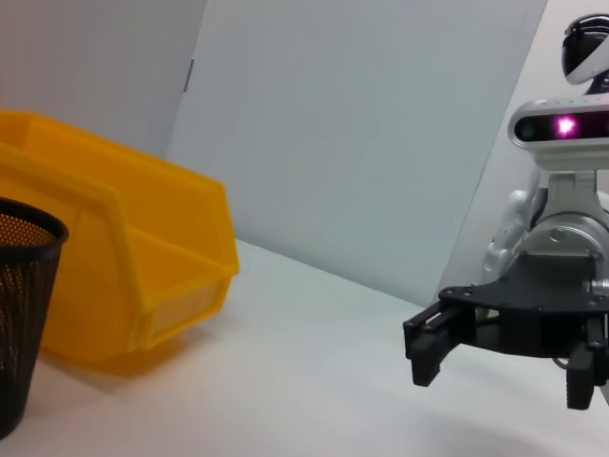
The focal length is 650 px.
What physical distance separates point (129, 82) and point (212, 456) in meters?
0.490

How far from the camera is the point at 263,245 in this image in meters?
0.875

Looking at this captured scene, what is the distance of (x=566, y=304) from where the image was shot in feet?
1.151

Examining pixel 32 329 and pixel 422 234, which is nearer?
pixel 32 329

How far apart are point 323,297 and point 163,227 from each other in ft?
0.855

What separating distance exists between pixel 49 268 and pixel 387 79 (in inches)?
22.87

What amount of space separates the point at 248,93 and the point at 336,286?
0.277 meters

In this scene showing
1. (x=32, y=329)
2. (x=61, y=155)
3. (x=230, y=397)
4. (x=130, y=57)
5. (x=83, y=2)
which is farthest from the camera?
(x=130, y=57)

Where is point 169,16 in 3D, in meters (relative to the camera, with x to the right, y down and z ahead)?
(-0.158, -0.247, 0.766)

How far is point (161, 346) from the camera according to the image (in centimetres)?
48.4

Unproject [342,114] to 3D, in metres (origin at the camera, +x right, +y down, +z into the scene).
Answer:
(0.047, -0.143, 0.822)

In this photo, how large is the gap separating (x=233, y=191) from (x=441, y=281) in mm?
296

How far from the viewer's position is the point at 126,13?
2.241 feet

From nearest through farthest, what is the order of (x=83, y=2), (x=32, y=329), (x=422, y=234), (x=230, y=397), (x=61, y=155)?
1. (x=32, y=329)
2. (x=230, y=397)
3. (x=61, y=155)
4. (x=83, y=2)
5. (x=422, y=234)

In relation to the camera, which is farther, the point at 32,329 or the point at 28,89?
the point at 28,89

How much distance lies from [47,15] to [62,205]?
0.261m

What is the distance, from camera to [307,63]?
82.4 cm

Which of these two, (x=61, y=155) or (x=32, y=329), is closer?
(x=32, y=329)

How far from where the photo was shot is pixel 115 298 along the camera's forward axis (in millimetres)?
388

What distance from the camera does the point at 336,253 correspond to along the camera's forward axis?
85.0 centimetres

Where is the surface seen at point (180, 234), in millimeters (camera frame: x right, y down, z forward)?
(-97, 5, 513)

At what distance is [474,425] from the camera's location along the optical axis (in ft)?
1.712

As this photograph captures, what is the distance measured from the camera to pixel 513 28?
2.486 ft
